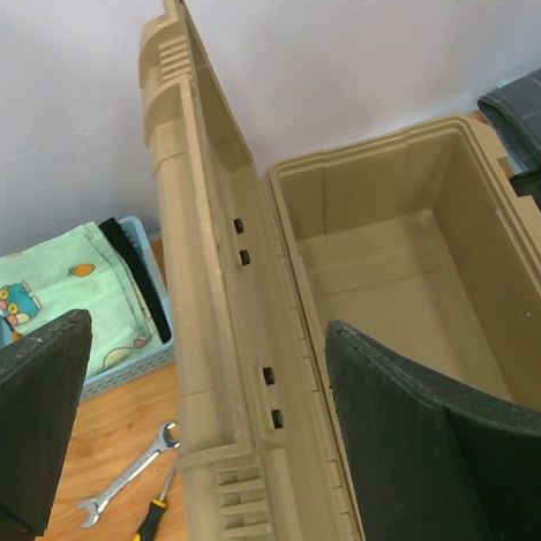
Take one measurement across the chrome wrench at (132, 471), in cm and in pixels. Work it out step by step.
Real span ≈ 14.0 cm
Edges: (88, 513), (171, 435)
Span in the image = √((171 - 88)² + (513 - 435)²) = 114 px
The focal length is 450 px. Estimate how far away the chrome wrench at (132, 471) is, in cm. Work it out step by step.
Depth = focal length × real span / span in the image = 450 × 14.0 / 114 = 55.3 cm
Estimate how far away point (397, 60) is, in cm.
59.1
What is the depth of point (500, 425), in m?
0.064
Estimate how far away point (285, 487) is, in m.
0.359
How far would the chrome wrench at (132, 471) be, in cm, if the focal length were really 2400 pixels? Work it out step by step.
Depth = focal length × real span / span in the image = 2400 × 14.0 / 114 = 294.7 cm
